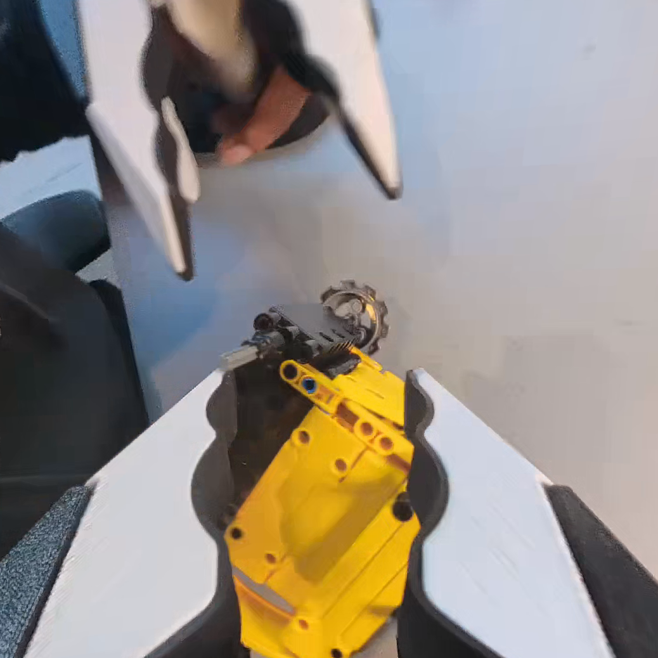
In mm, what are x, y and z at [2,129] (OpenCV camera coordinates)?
(-218, -127, 370)

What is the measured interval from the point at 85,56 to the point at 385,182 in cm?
11.1

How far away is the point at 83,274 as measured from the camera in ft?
1.61

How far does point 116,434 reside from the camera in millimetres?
286

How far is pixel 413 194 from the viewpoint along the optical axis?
1.050 ft

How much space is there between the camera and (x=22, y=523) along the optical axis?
215mm

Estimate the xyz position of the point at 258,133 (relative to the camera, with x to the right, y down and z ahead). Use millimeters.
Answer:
(-32, -86, 256)

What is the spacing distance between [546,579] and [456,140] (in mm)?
295

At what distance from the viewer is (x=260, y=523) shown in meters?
0.17

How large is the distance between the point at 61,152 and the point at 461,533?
1.69 metres

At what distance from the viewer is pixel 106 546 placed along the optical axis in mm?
74

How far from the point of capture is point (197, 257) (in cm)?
35.0

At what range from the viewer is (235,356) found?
0.567 feet

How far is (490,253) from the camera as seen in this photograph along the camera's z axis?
0.29 meters

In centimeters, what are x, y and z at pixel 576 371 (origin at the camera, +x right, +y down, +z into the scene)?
(12.5, 2.4, 25.8)
